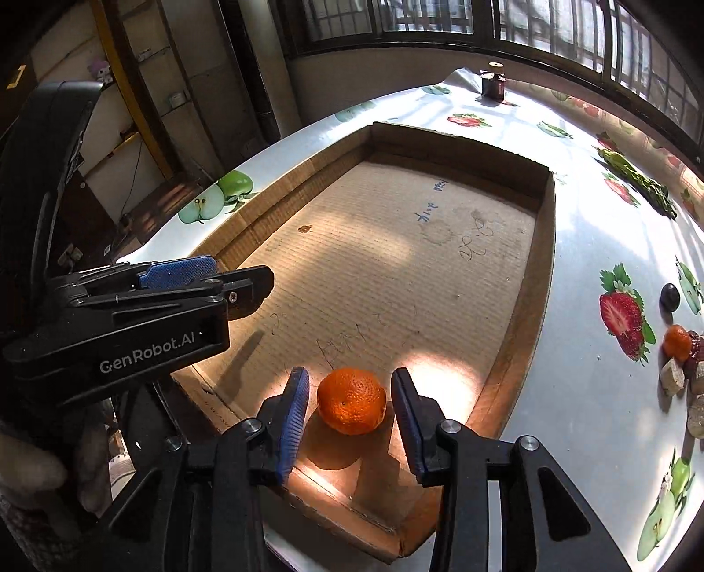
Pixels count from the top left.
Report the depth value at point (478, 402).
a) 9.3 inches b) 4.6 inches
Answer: b) 4.6 inches
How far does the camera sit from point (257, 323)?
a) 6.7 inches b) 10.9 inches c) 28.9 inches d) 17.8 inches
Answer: a) 6.7 inches
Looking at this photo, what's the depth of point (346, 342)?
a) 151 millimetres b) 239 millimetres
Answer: a) 151 millimetres
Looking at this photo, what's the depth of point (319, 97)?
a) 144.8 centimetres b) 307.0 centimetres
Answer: a) 144.8 centimetres
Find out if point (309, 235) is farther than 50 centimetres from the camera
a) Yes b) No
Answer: b) No
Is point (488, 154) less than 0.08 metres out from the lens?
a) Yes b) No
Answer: b) No
